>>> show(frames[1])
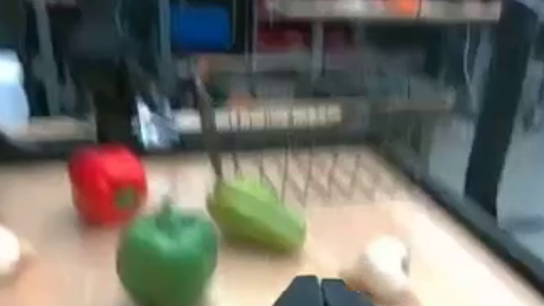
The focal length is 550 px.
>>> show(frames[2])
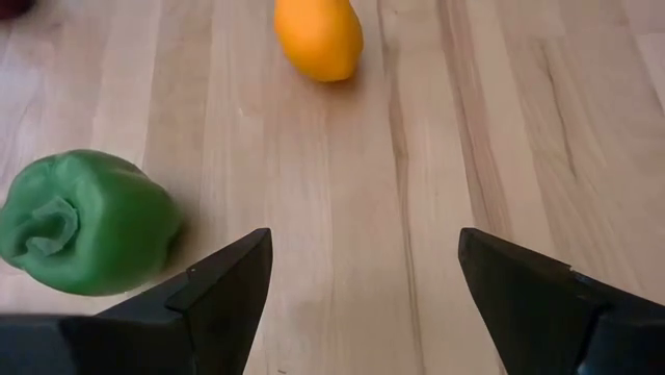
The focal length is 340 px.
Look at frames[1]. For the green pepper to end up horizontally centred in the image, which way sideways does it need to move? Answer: Right
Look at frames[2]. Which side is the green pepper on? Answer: Left
